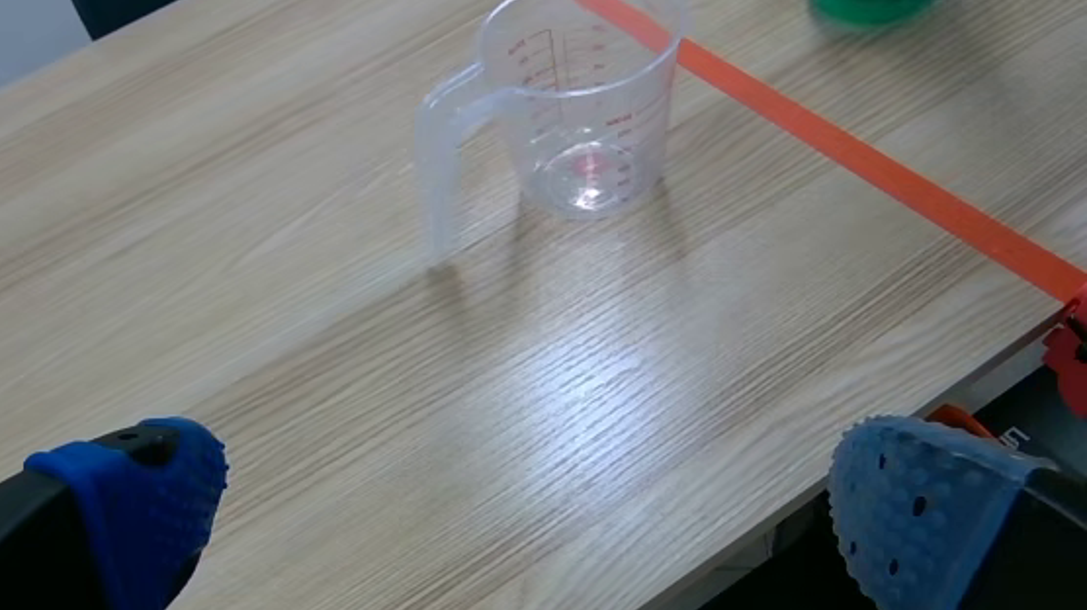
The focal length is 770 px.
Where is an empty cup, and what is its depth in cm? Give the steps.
Pixel: (579, 94)
Edge pixels: (416, 129), (670, 97)
Apparent size = √((670 − 416)² + (129 − 97)²) = 256 px
Actual size ≈ 11.4 cm
Depth = focal length × actual size ÷ apparent size = 770 × 11.4 ÷ 256 = 34.3 cm
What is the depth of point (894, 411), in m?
0.305
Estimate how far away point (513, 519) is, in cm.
31.2
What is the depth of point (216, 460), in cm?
10.8
